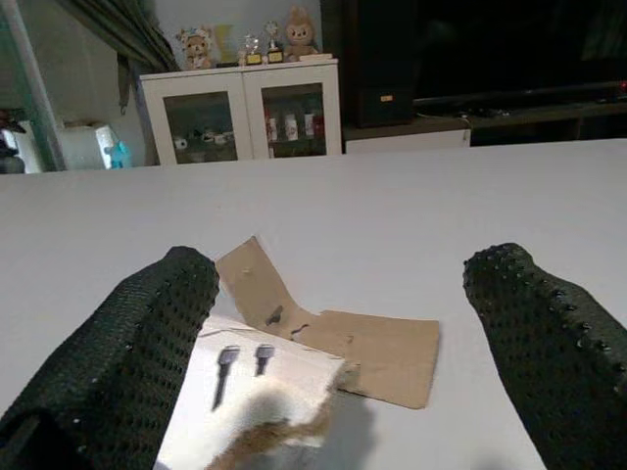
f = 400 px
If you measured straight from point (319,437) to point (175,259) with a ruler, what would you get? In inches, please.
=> 3.2 inches.
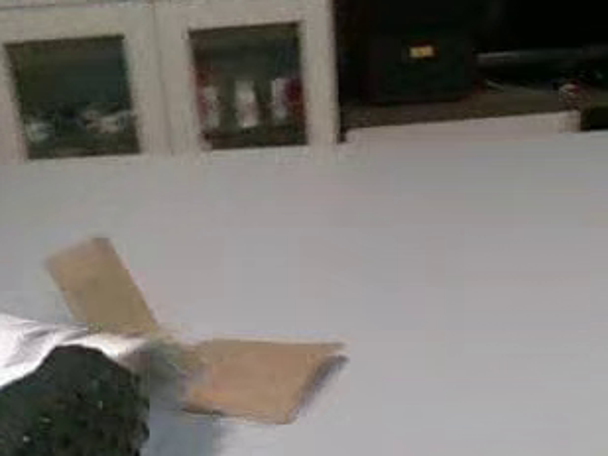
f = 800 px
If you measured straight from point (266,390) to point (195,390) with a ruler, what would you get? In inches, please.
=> 1.3 inches.
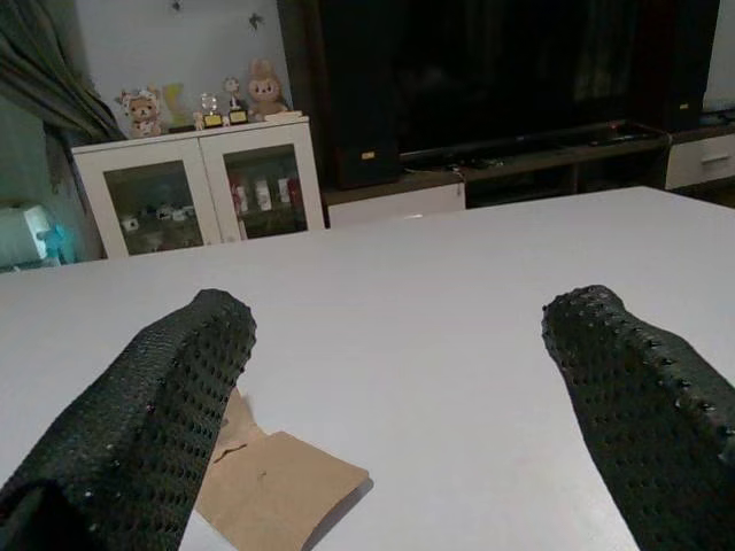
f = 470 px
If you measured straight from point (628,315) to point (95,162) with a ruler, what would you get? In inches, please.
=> 59.1 inches.
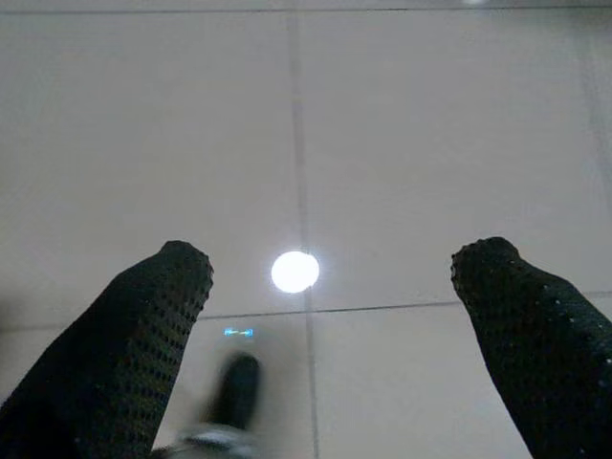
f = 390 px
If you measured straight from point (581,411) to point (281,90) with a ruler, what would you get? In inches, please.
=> 28.7 inches.
